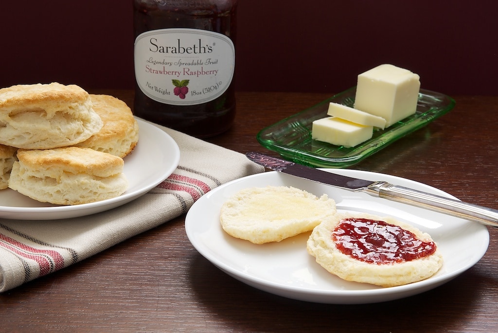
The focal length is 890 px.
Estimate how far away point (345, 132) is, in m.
0.739
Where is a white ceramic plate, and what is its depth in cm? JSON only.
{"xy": [302, 268], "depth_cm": 54.5}
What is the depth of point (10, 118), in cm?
61.4
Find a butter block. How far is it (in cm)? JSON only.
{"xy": [388, 92], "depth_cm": 78.5}
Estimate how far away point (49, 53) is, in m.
0.927
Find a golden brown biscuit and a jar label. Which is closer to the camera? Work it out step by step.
Golden brown biscuit: pixel (370, 254), depth ≈ 52.6 cm
Jar label: pixel (183, 65), depth ≈ 72.2 cm
Comparison: 52.6 < 72.2
Closer: golden brown biscuit
